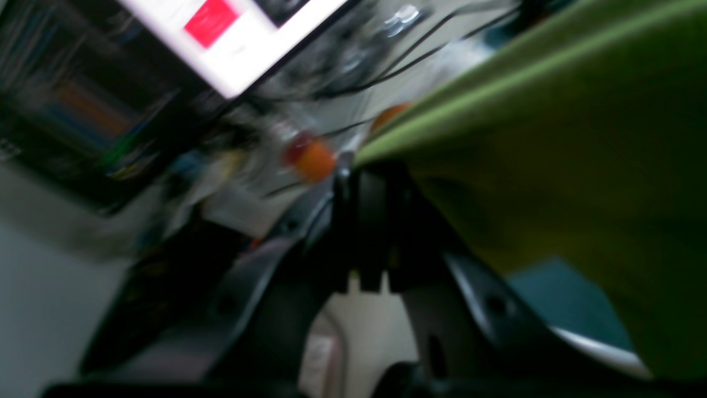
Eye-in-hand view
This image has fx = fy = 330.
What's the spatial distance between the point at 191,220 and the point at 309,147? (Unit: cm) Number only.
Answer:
51.8
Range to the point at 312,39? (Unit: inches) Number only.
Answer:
24.3
